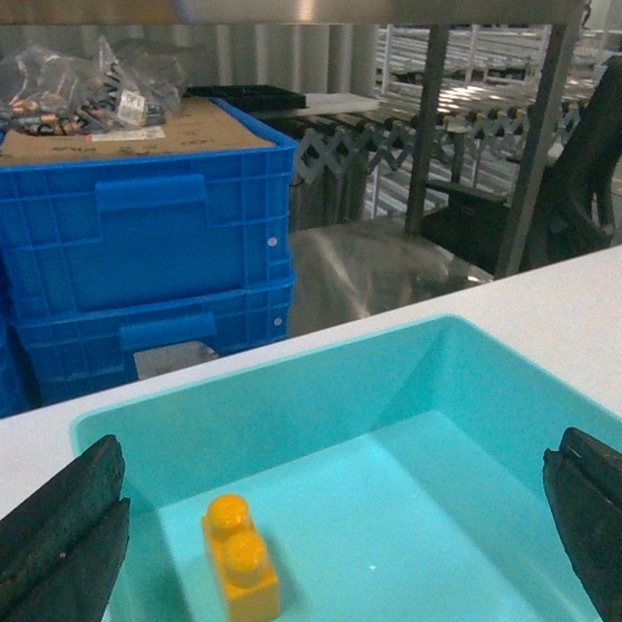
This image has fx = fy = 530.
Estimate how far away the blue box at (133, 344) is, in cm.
60.4
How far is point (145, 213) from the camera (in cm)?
52.7
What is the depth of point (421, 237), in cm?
159.2
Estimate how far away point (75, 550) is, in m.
0.079
